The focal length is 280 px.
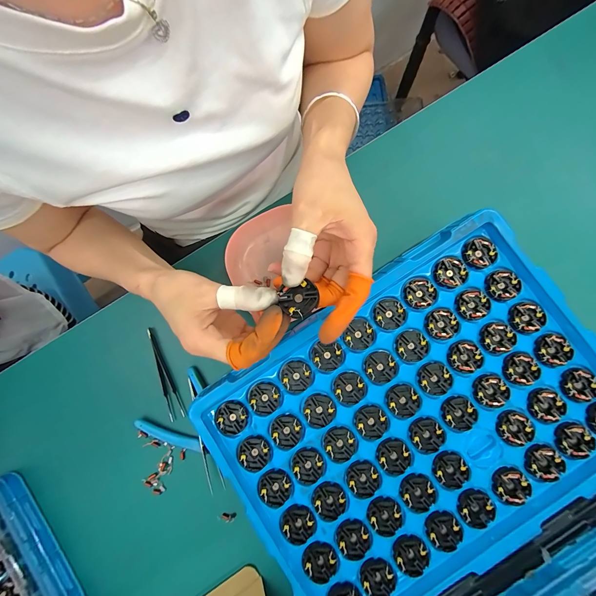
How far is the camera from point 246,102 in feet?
0.730

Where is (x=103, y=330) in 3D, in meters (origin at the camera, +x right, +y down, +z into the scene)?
(-0.499, 0.084, 0.725)

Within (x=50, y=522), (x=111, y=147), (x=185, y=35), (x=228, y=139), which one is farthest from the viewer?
(x=50, y=522)

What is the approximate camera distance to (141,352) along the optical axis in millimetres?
742

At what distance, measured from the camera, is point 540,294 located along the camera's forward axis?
283 millimetres

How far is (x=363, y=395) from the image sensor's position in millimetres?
283

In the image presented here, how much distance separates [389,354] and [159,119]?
11.00 inches

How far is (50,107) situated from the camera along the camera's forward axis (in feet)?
0.555

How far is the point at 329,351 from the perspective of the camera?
0.291m

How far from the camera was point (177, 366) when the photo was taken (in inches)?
28.06

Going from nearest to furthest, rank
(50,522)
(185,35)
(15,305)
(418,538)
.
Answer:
(185,35), (418,538), (50,522), (15,305)

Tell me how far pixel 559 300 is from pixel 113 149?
1.327 ft

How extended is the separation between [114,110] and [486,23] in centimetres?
85.4

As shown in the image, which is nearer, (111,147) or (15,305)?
(111,147)

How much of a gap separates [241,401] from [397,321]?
0.179 metres

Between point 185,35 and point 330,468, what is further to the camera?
point 330,468

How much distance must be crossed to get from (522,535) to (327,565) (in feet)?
0.597

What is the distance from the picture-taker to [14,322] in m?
0.489

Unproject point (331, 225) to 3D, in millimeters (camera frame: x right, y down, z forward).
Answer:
(24, -53, 204)

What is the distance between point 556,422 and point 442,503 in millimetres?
136

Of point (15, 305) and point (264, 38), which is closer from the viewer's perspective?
point (264, 38)

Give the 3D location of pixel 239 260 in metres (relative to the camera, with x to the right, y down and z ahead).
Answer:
(-0.073, -0.047, 0.353)

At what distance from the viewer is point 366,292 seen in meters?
0.211
